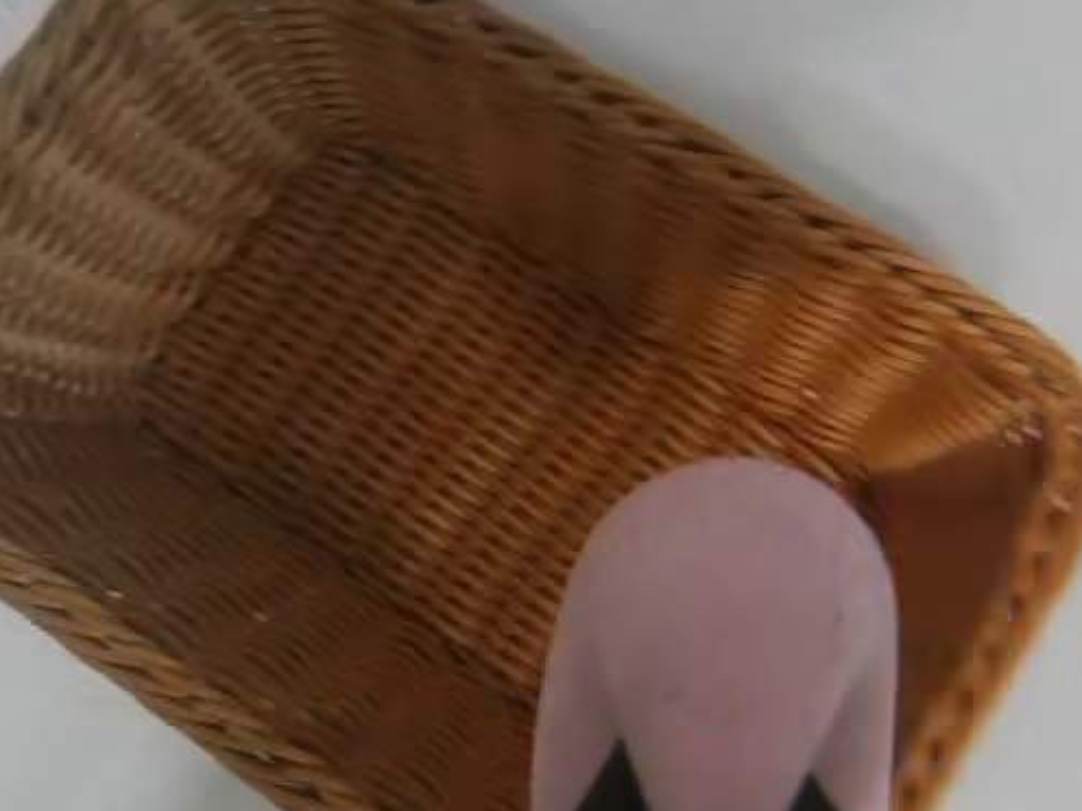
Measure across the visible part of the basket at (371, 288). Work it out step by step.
Actual span ≈ 18.5 cm
Edges: (260, 787), (666, 108)
Span in the image = √((666 − 260)² + (787 − 108)²) = 791 px
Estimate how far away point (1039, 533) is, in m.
0.270
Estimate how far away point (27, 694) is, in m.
0.345
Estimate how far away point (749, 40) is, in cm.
36.5
